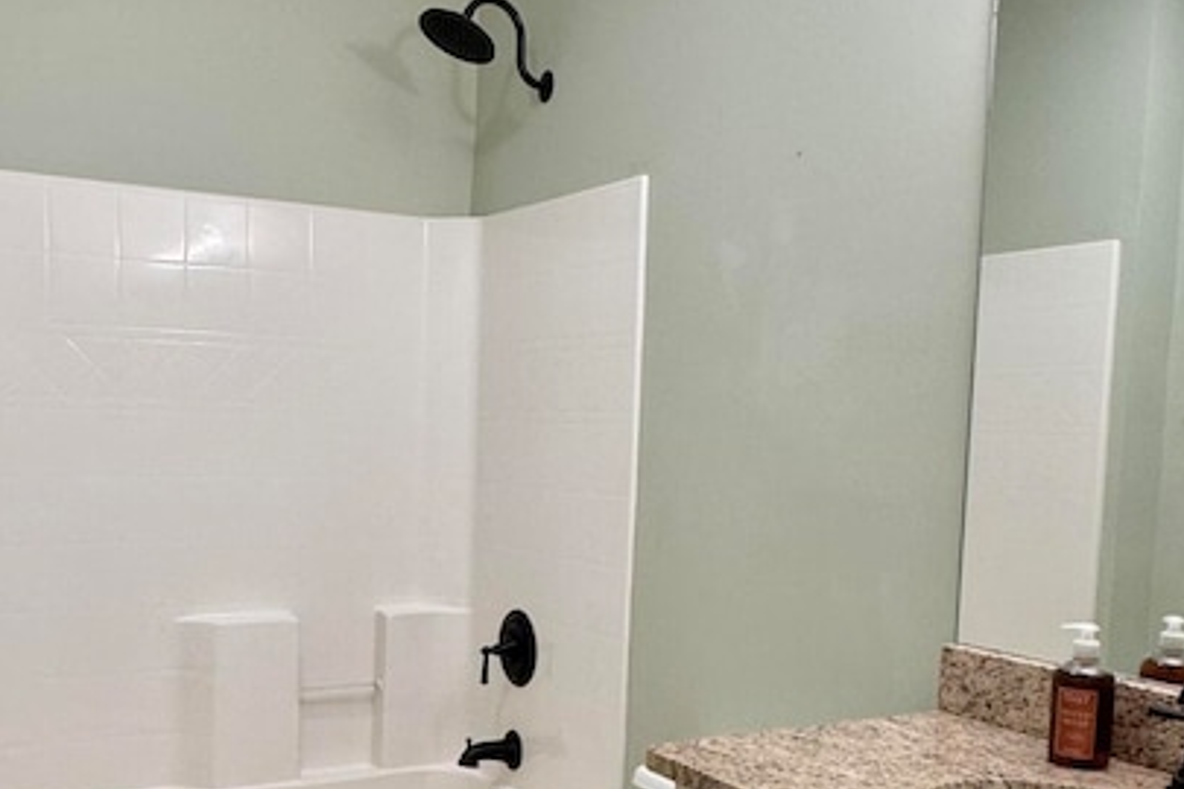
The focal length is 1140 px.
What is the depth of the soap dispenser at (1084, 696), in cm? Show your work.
Opposite edges: (1088, 621), (1080, 771)
Actual size ≈ 18.7 cm
Size in the image = √((1088 - 1080)² + (771 - 621)²) = 150 px
Distance = focal length × actual size / size in the image = 1140 × 18.7 / 150 = 142.1 cm
